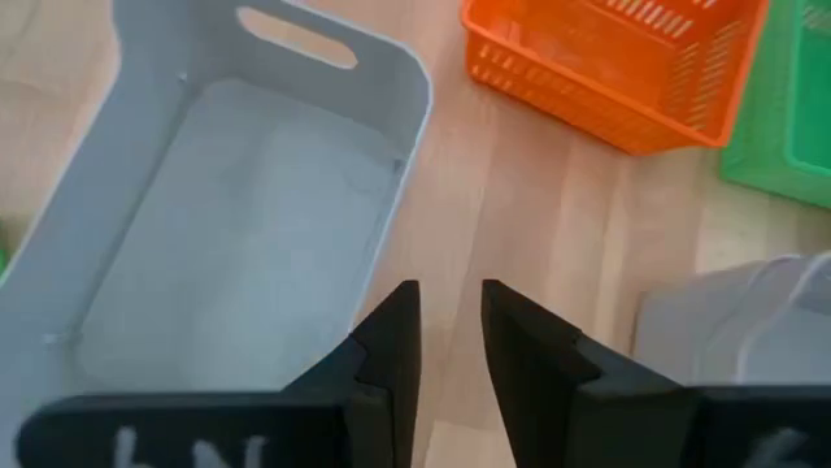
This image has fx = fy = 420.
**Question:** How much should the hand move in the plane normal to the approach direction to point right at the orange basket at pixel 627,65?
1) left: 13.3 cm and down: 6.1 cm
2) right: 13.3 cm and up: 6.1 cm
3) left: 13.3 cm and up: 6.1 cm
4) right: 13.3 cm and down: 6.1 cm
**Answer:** 2) right: 13.3 cm and up: 6.1 cm

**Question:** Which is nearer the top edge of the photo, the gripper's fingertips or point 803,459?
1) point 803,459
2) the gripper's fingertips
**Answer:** 2) the gripper's fingertips

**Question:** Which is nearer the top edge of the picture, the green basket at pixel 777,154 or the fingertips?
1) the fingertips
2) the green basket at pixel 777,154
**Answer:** 2) the green basket at pixel 777,154

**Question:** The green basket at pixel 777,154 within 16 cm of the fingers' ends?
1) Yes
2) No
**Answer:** 2) No

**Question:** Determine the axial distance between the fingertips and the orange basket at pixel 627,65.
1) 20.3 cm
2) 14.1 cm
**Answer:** 1) 20.3 cm

